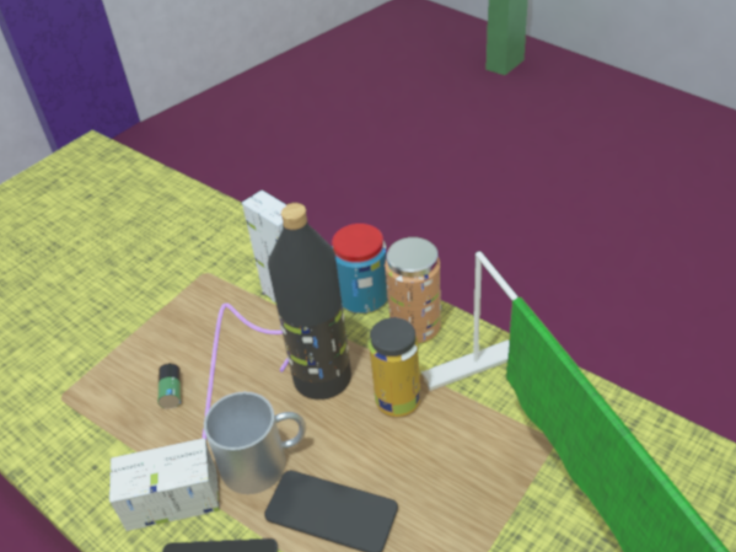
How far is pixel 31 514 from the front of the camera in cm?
208.6

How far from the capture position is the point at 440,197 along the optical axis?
9.751 ft

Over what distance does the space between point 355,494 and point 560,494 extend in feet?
0.843

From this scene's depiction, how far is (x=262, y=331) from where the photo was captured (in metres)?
1.221

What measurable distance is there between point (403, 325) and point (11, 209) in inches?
36.44

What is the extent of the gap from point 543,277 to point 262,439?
5.970 ft

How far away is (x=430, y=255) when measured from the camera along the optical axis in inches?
43.37

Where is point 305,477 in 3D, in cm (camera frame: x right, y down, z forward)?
(-8.2, 26.4, 101.6)

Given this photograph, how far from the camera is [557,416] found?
35.68 inches

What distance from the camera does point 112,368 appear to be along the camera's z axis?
1192 millimetres

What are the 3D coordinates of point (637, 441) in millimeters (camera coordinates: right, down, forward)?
(263, 162, 773)

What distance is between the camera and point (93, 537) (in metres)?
0.982

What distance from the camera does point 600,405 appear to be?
0.809 m

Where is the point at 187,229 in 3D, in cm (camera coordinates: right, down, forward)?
(-33.4, -8.6, 143.2)

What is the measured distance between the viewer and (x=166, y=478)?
37.56 inches

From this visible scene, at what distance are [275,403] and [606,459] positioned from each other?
18.99 inches

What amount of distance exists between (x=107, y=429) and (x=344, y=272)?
415mm
